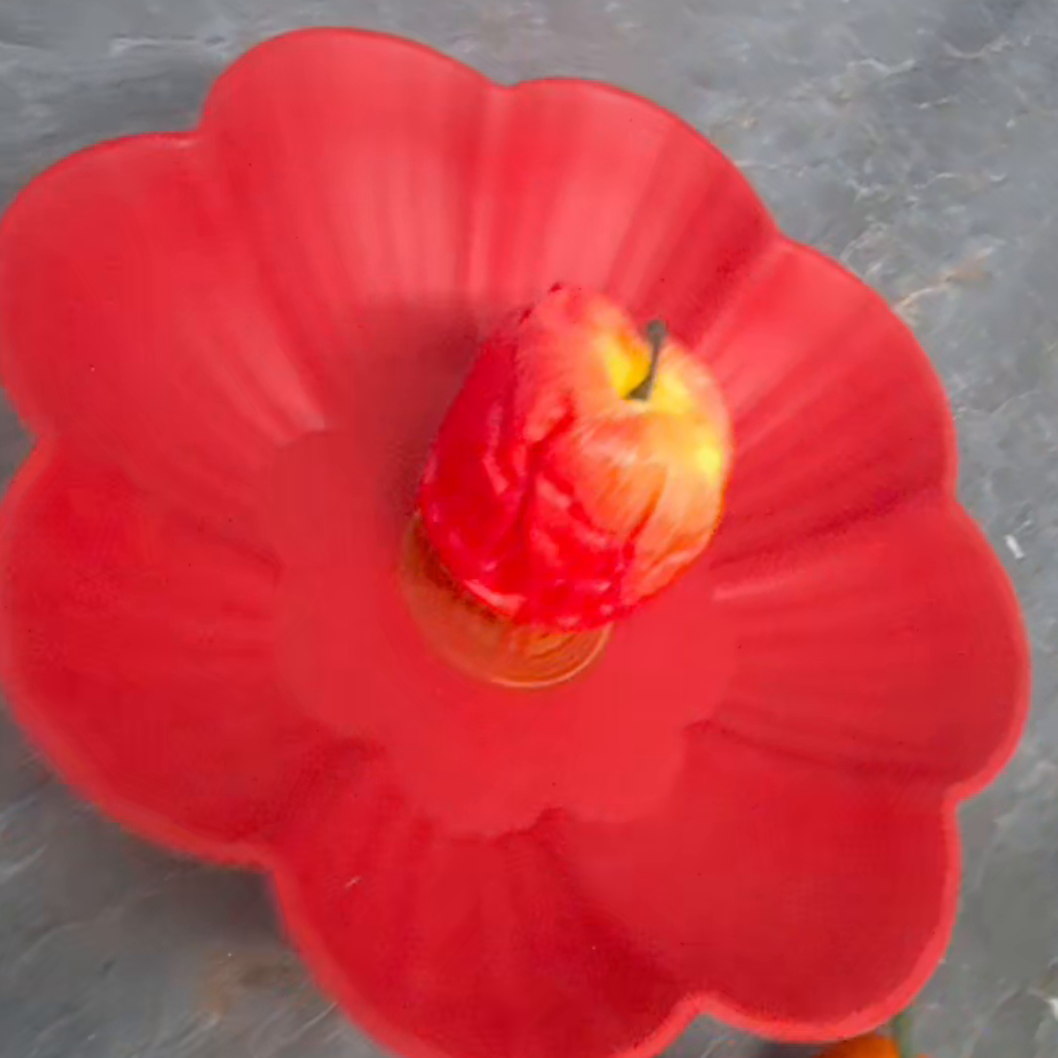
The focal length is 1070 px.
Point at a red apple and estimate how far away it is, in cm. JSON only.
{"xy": [575, 472], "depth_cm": 23.3}
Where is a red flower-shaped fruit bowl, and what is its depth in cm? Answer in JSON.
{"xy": [660, 839], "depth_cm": 27.0}
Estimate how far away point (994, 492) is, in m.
0.39
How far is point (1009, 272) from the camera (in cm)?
44.6
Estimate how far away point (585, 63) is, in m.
0.39
